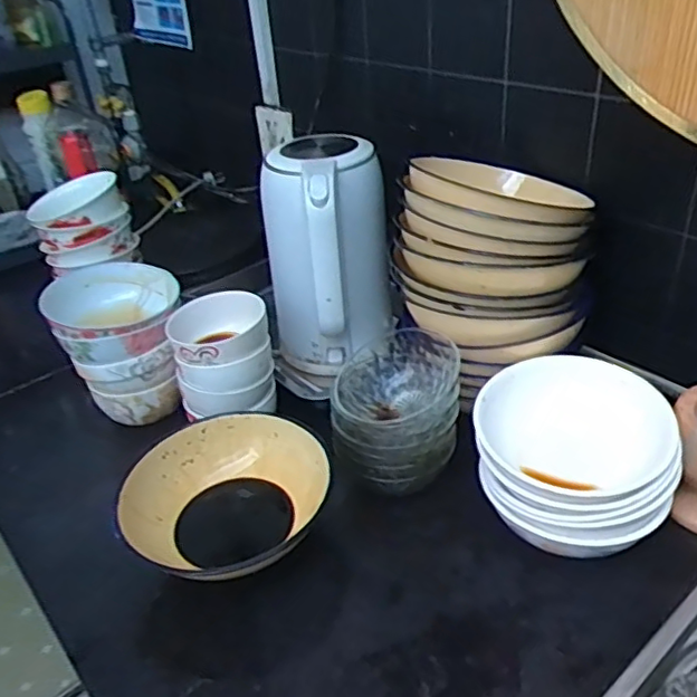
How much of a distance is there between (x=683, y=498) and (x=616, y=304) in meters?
0.210

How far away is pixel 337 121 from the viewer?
0.902m

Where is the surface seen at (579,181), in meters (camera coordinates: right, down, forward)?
(0.237, -0.172, 0.690)

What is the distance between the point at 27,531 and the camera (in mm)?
662

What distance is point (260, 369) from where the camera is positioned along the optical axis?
28.08 inches

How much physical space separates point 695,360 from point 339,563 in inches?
16.19

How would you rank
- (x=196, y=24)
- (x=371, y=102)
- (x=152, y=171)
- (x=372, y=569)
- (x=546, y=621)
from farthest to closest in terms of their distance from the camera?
(x=152, y=171)
(x=196, y=24)
(x=371, y=102)
(x=372, y=569)
(x=546, y=621)

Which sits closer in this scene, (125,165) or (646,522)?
(646,522)

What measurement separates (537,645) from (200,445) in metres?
0.360

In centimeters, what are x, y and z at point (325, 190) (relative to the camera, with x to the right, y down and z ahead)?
(-2.4, -16.2, 68.8)

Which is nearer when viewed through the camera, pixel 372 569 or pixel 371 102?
pixel 372 569

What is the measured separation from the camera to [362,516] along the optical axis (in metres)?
0.658

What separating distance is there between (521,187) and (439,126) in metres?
0.161

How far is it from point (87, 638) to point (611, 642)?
439mm

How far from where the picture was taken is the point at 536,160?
28.45 inches

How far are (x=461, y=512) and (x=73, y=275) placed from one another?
1.702 ft

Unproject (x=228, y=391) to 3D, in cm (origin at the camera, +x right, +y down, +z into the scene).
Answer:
(-12.6, 4.5, 70.4)

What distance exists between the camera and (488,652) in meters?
0.527

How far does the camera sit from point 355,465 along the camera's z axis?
0.645 m

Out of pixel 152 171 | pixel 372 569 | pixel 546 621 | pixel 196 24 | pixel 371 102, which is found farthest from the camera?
pixel 152 171

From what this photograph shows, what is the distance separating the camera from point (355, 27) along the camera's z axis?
838mm

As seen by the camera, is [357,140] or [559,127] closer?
[559,127]

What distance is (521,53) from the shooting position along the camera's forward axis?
69.8 cm
